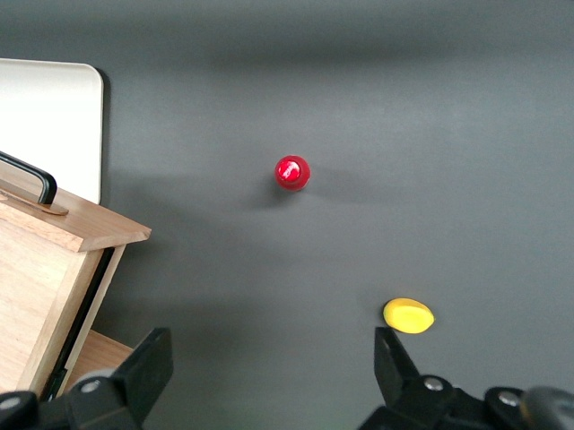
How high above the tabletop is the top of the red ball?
about 17.0 cm

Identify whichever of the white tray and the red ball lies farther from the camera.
the white tray

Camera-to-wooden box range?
about 38.1 cm

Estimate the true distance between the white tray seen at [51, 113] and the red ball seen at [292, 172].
about 48.5 cm

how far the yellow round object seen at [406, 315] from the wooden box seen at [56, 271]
about 52.0 cm

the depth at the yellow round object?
about 59.6 cm

